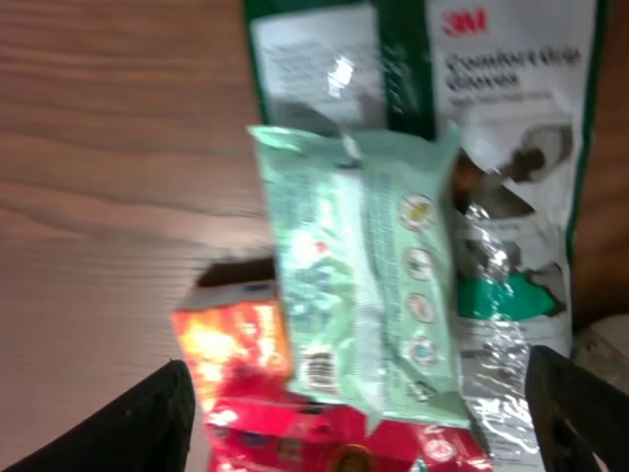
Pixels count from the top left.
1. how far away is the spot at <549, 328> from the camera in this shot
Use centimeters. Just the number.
18.0
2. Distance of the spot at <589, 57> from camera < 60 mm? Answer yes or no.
No.
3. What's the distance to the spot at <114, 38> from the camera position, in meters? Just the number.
0.190
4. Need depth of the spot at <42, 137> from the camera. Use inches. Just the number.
8.3
